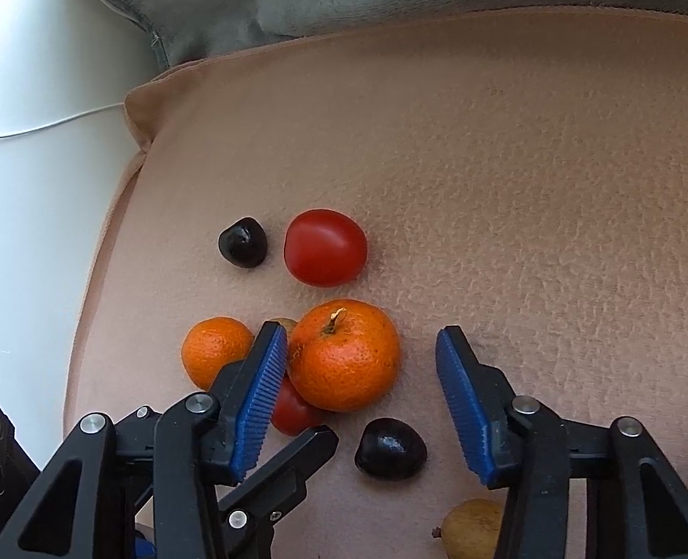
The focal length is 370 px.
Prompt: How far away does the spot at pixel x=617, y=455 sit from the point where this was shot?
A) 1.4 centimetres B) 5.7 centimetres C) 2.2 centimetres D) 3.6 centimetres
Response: B

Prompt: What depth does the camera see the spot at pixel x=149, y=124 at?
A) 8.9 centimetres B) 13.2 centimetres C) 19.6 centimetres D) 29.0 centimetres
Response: D

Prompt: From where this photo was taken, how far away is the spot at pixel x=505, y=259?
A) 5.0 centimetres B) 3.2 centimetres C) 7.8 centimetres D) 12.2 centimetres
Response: D

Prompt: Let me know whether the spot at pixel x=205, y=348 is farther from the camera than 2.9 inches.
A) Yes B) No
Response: A

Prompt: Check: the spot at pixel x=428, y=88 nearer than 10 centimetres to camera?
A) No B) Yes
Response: A

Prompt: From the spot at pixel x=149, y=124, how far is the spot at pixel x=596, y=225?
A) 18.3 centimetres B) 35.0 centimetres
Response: B

